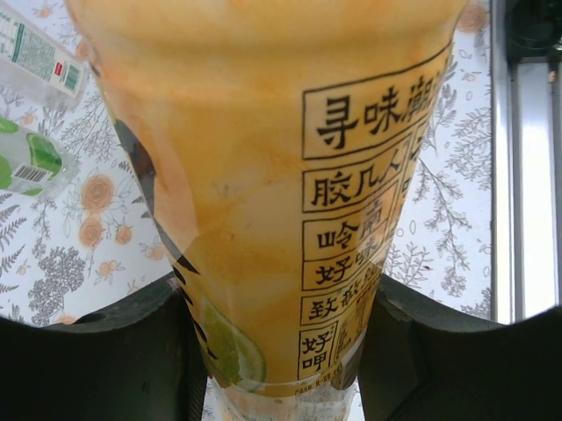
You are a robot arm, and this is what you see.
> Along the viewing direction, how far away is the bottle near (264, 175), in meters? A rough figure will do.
Approx. 0.04 meters.
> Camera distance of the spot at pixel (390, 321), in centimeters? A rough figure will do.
Approx. 8 centimeters.
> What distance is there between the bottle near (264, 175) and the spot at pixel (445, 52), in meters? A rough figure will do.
Approx. 0.03 meters.
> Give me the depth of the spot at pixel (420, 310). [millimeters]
Approx. 79 millimeters.
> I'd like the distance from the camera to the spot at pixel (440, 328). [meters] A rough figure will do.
Approx. 0.06 meters.
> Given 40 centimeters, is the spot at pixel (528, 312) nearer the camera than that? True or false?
True.
